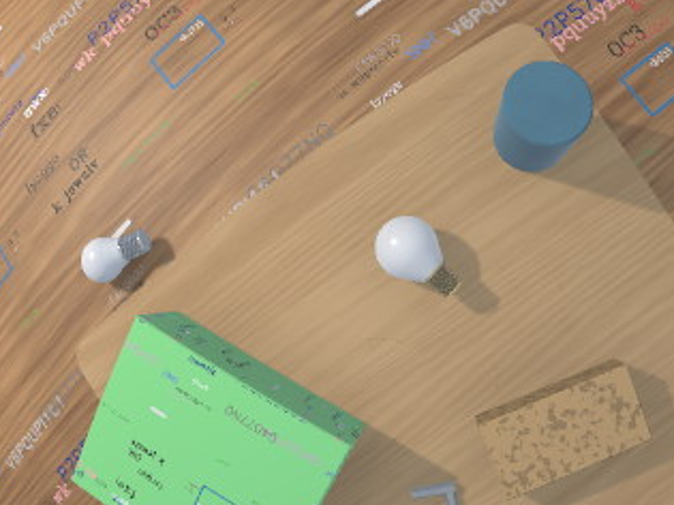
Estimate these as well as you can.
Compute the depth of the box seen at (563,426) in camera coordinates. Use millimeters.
232 mm
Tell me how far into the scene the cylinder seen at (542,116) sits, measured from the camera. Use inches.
8.4 in
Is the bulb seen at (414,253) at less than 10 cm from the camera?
nope
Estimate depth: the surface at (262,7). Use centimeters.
29.2 cm
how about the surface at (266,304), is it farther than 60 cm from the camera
nope
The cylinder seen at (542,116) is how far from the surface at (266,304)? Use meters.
0.147 m
